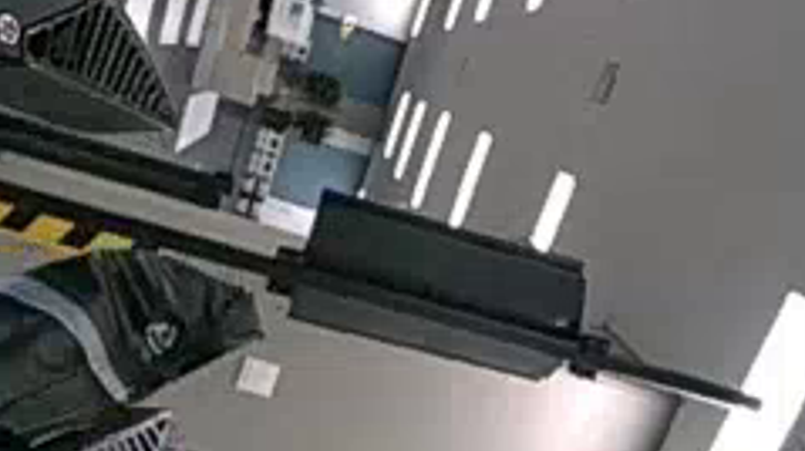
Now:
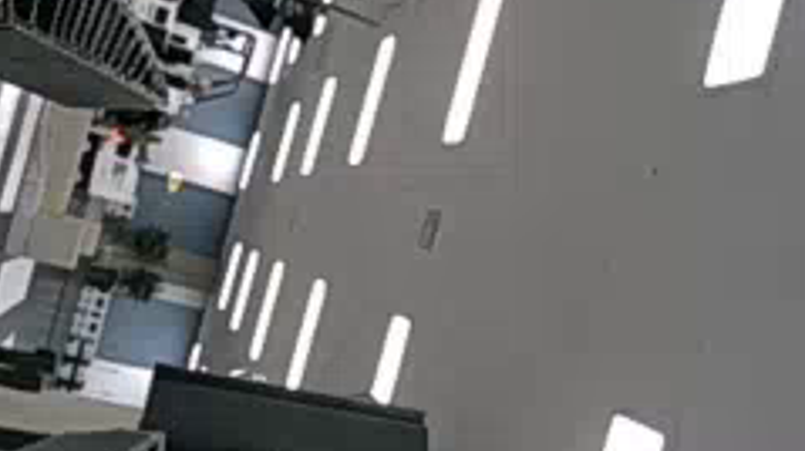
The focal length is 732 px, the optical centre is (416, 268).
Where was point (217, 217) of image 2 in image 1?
[386, 64]
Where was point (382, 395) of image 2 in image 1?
[541, 244]
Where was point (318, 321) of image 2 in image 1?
[480, 173]
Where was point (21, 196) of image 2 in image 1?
[206, 32]
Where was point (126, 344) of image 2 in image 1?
[297, 187]
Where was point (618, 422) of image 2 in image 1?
[792, 299]
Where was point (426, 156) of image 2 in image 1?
[610, 2]
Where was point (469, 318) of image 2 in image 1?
[639, 178]
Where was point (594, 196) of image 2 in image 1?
[802, 49]
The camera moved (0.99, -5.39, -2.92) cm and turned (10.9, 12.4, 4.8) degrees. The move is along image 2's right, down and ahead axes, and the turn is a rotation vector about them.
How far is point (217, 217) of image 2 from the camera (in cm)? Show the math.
Match in image 1: (386, 64)
Lens distortion: small
Corrected for the turn = (386, 64) rotated by (-10.9, -12.4, -4.8) degrees = (215, 214)
Parallax in y = 214 − 217 = -3 px, too small to triangulate
Depth ≈ 1151.3 cm
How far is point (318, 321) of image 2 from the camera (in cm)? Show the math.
Match in image 1: (480, 173)
Lens distortion: small
Corrected for the turn = (480, 173) rotated by (-10.9, -12.4, -4.8) degrees = (318, 315)
Parallax in y = 315 − 321 = -6 px, too small to triangulate
Depth ≈ 641.9 cm
